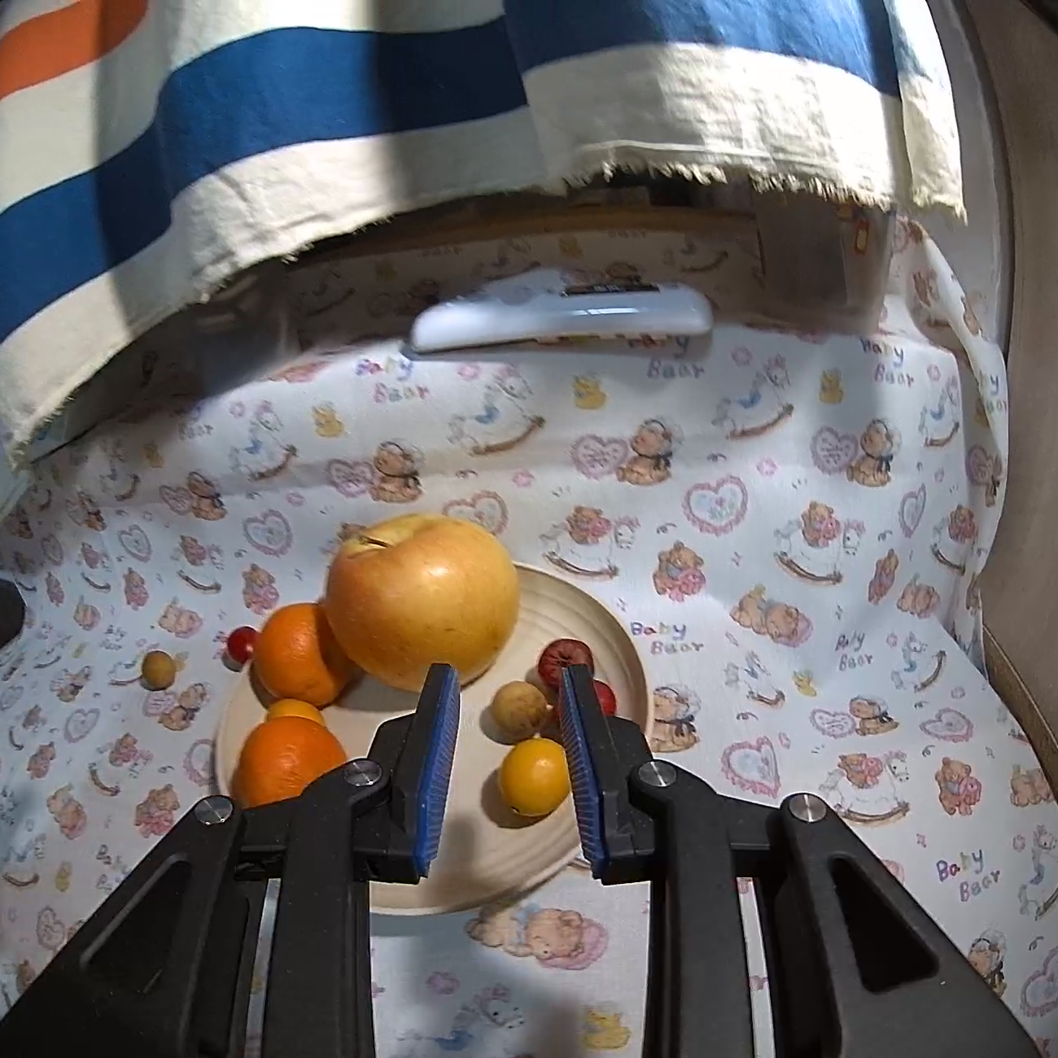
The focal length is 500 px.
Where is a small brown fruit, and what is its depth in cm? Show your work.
Pixel: (518, 710)
Edges: (494, 722), (545, 697)
Apparent size = sqrt((545 - 494)**2 + (722 - 697)**2) = 57 px
Actual size ~ 2.3 cm
Depth = focal length * actual size / apparent size = 500 * 2.3 / 57 = 20.2 cm
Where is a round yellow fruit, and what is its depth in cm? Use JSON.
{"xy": [533, 778], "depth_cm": 16.1}
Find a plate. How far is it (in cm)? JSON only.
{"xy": [616, 644], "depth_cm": 22.2}
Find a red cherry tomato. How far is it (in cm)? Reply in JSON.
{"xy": [240, 644], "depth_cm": 25.4}
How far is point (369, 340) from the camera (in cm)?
27.3
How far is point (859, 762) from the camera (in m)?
0.173
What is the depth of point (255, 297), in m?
0.230
